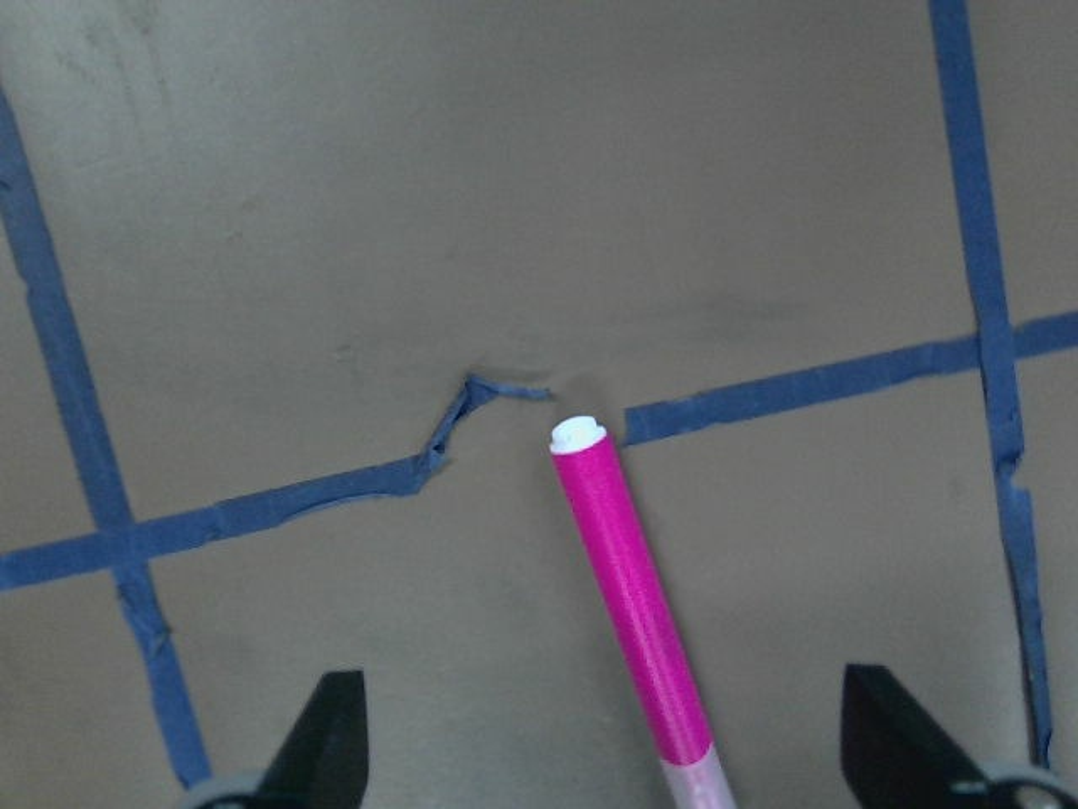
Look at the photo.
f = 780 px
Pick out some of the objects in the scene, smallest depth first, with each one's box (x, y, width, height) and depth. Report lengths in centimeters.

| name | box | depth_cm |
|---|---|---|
| blue tape | [0, 91, 211, 694] | 19.2 |
| pink marker | [551, 416, 185, 393] | 19.7 |
| blue tape | [930, 0, 121, 767] | 20.4 |
| blue tape | [0, 376, 549, 216] | 20.5 |
| blue tape | [625, 312, 453, 133] | 21.2 |

